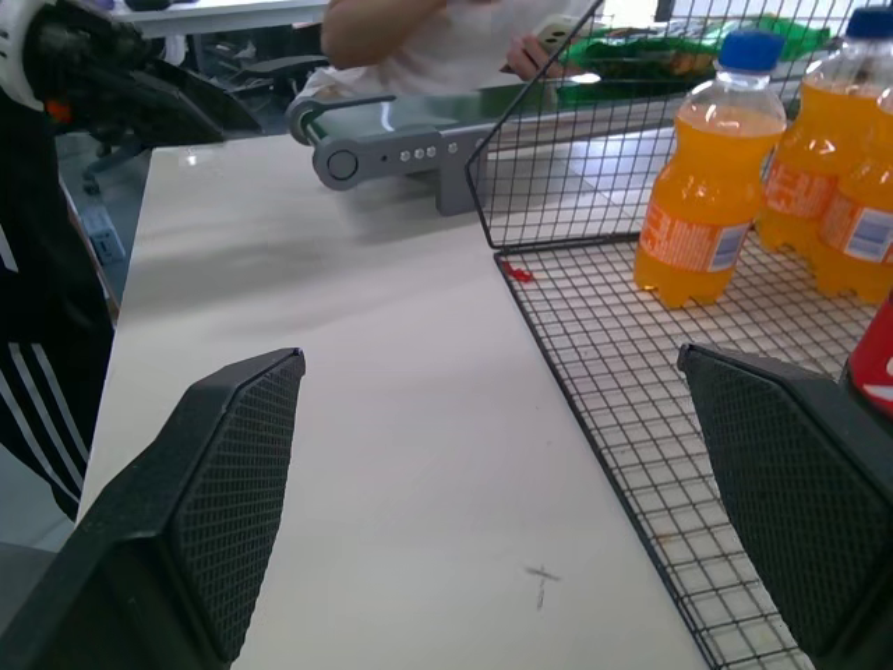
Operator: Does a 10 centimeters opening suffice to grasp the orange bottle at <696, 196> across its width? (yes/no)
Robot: Yes.
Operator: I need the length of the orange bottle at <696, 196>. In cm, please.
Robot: 16.0 centimeters.
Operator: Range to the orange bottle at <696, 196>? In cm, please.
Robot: 31.2 centimeters.
